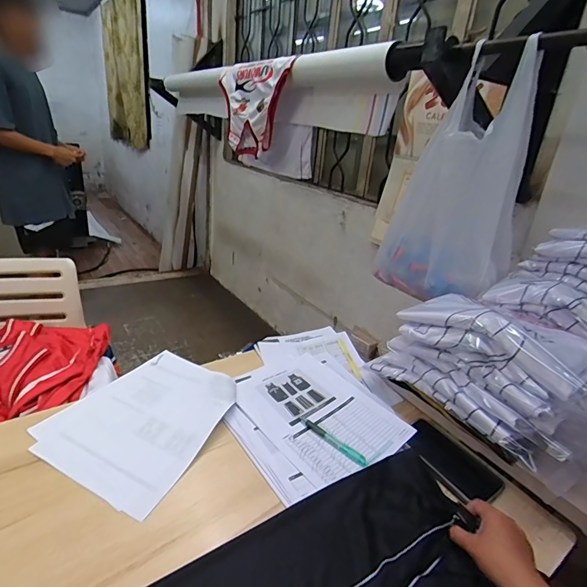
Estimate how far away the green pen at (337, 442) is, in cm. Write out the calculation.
Edges: (301, 418), (367, 465)
Real span across the line of sight ≈ 13.8 cm
Span in pixels = √((367 - 301)² + (465 - 418)²) = 81 px
Focal length ≈ 390 px
Depth = focal length · real span / span in pixels = 390 · 13.8 / 81 = 66.4 cm
